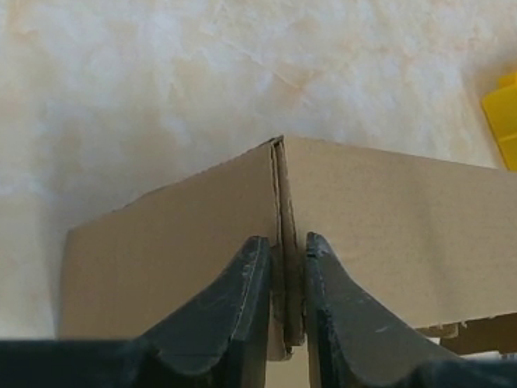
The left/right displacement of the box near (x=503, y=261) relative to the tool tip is 8.4 cm to the right.
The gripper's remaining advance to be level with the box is 3.0 cm.
